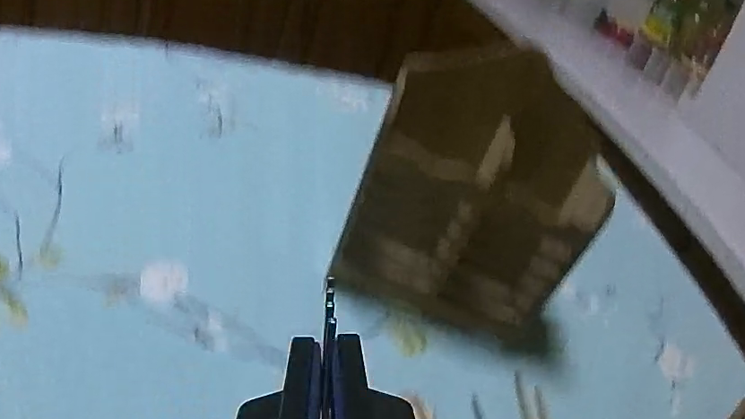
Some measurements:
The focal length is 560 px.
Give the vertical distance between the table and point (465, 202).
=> 9.8 centimetres
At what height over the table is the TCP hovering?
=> 15.3 centimetres
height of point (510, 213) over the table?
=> 10.3 centimetres
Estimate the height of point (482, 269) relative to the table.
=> 5.7 centimetres
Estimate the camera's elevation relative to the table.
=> 25.7 centimetres
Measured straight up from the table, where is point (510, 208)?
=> 10.6 centimetres
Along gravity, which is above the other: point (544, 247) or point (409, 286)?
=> point (544, 247)
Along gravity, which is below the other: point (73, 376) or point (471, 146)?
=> point (73, 376)
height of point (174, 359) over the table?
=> 0.0 centimetres
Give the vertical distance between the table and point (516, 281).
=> 5.9 centimetres
